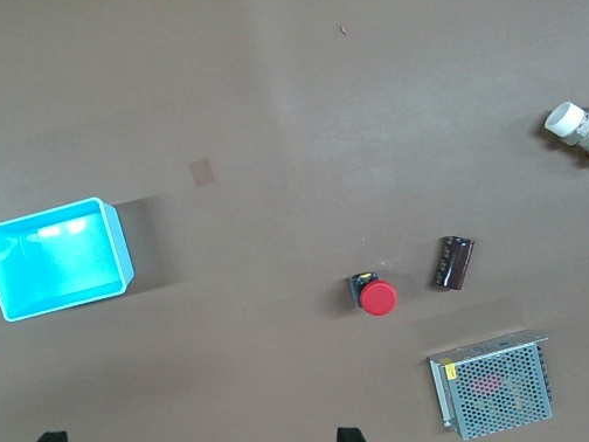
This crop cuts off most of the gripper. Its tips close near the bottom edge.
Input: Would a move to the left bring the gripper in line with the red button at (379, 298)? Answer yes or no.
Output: No.
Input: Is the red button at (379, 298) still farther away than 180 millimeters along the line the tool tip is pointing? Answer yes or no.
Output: Yes.
